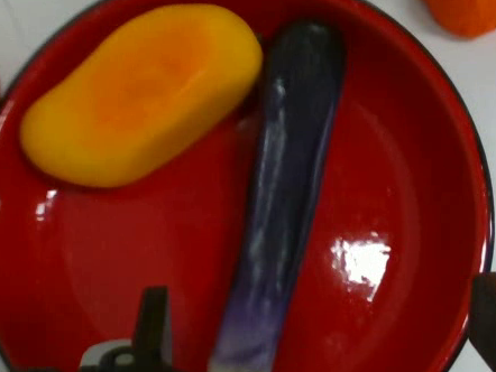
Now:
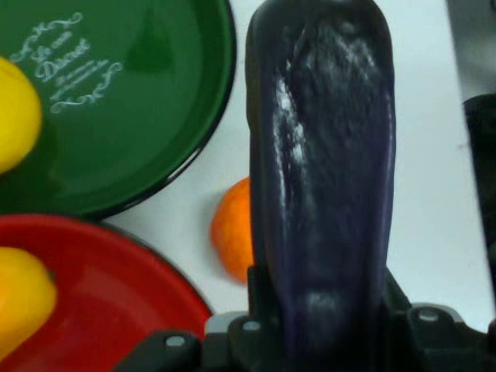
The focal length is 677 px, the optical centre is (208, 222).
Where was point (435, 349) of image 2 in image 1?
on the gripper
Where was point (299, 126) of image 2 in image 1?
out of view
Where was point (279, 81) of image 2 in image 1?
out of view
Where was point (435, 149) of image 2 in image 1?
out of view
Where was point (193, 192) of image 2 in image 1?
out of view
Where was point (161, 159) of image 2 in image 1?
out of view
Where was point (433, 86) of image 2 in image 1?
out of view
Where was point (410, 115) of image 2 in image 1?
out of view
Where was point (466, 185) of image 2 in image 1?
out of view
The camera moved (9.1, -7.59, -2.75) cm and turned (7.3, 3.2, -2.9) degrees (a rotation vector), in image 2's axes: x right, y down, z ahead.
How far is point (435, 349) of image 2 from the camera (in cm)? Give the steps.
Same point in image 1: it moves with the camera, so can't triangulate
Depth by eye ≈ 13.3 cm
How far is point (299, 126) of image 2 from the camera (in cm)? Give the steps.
Same point in image 1: out of view, so can't triangulate
Depth by eye ≈ 15.8 cm
